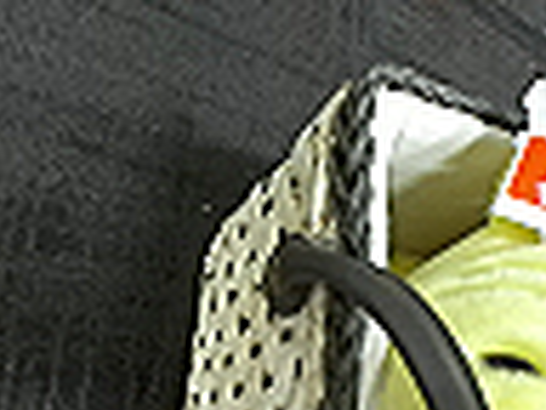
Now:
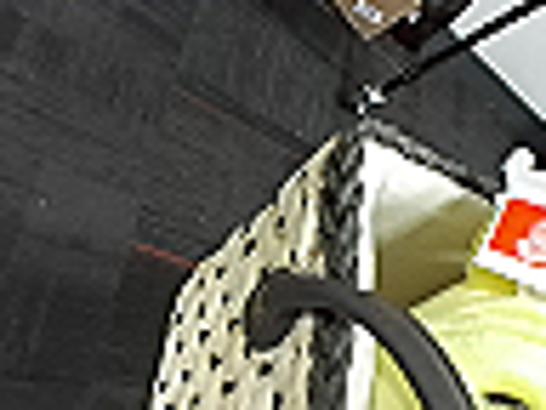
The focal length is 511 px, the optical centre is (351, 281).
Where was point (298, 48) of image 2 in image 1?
out of view
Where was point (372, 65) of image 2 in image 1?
out of view
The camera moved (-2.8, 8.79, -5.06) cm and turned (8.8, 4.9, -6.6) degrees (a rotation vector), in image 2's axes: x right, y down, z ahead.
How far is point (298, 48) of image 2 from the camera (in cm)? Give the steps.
In image 1: out of view, so can't triangulate
Depth by eye ~ 113.7 cm
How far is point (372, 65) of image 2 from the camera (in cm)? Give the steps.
In image 1: out of view, so can't triangulate
Depth by eye ~ 131.4 cm
